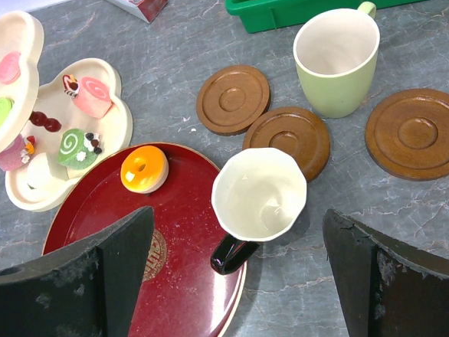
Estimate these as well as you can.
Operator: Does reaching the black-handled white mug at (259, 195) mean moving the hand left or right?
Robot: Right.
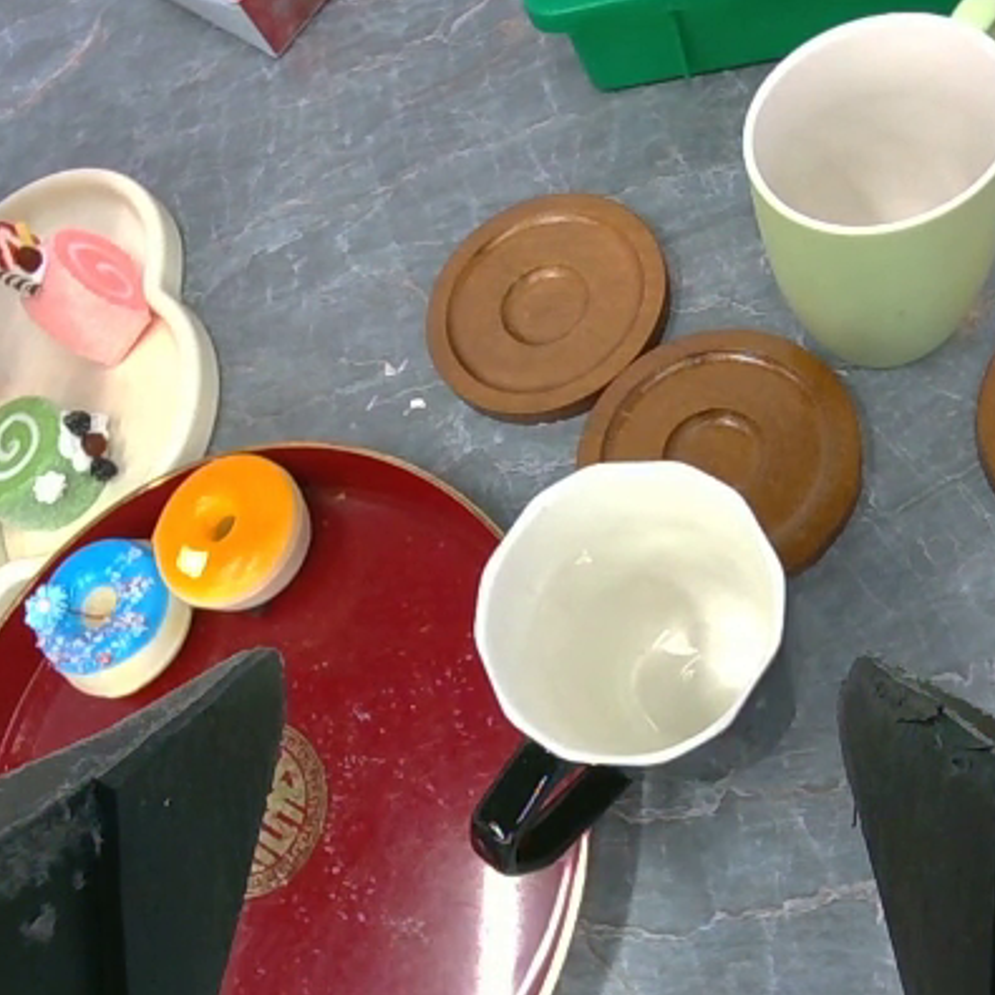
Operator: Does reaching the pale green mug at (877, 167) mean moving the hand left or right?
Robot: Right.
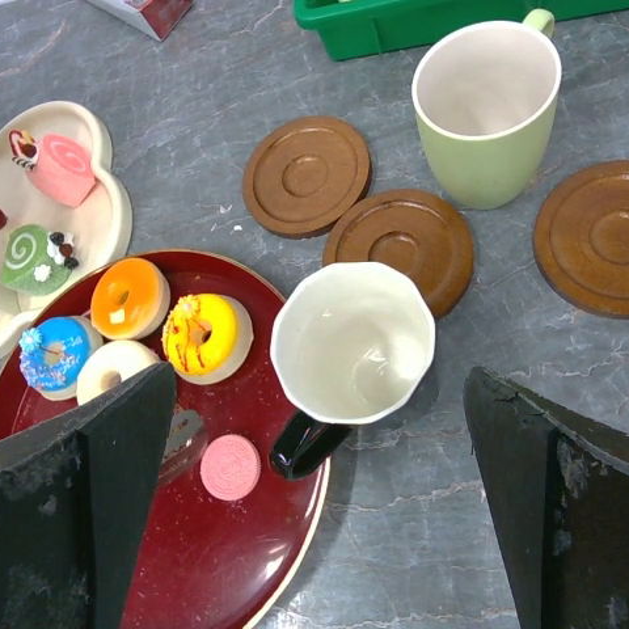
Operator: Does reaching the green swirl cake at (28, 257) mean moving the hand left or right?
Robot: Left.
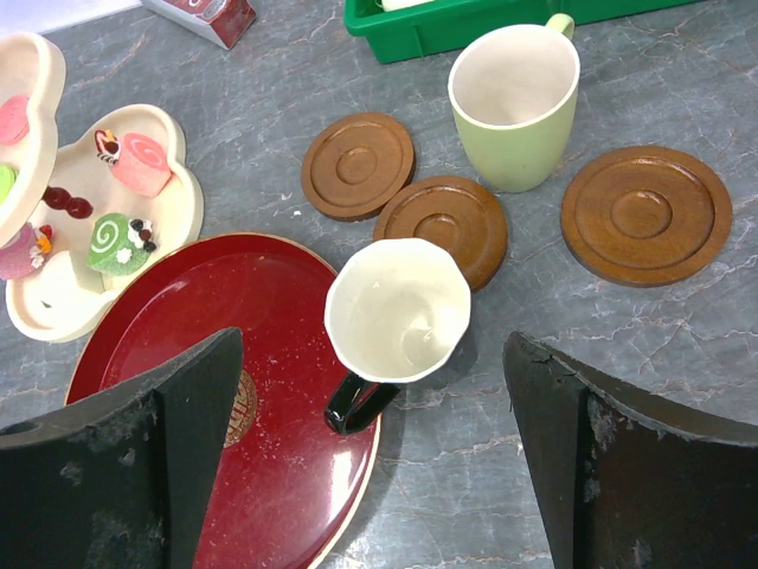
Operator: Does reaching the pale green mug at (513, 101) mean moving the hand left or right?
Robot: Right.
